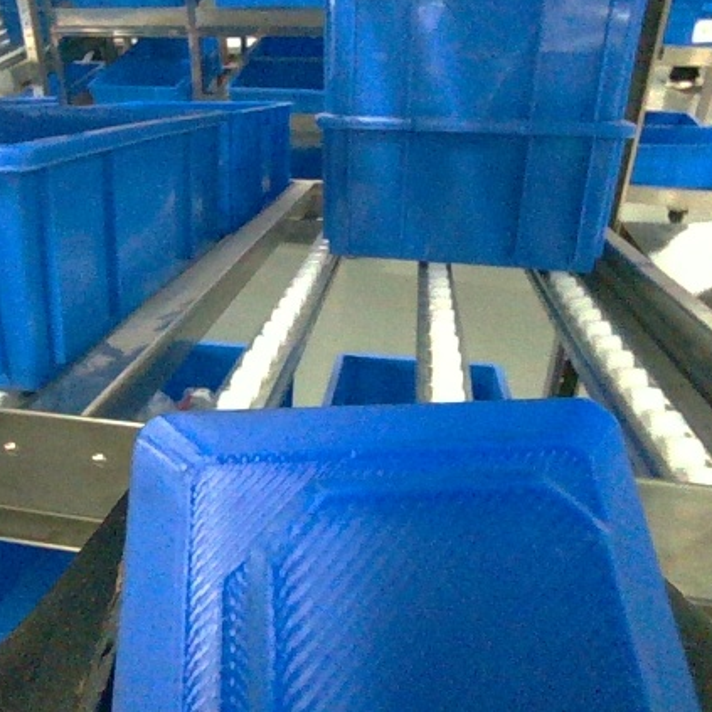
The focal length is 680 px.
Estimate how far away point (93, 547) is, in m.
0.08
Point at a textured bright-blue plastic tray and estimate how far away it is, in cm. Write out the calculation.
Location: (398, 569)
Endpoints: (125, 556), (653, 556)
Size in the image = 653 - 125 = 528 px
Physical size ≈ 5.0 cm
Depth = focal length × physical size / size in the image = 680 × 5.0 / 528 = 6.4 cm
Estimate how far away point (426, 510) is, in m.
0.06
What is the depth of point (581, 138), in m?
0.74
